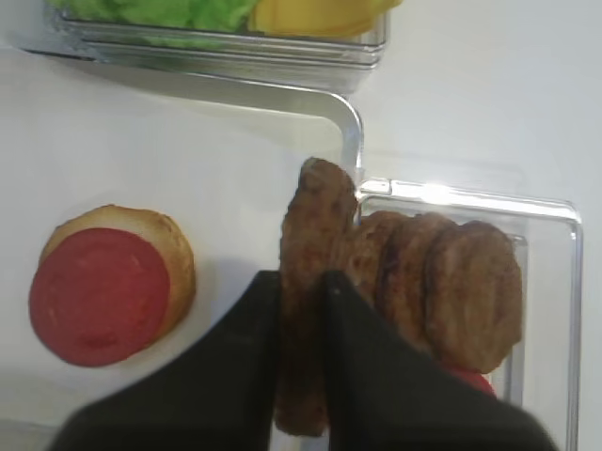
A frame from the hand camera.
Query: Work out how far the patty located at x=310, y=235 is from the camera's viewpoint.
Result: That's 0.122 m.
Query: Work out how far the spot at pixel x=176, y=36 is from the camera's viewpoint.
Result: That's 0.272 m.
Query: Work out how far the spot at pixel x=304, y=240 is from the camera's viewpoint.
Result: That's 0.121 m.
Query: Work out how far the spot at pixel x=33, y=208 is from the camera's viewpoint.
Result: That's 0.306 m.
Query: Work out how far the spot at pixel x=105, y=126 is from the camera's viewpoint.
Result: That's 0.315 m.
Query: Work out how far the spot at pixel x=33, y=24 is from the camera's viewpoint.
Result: That's 0.308 m.
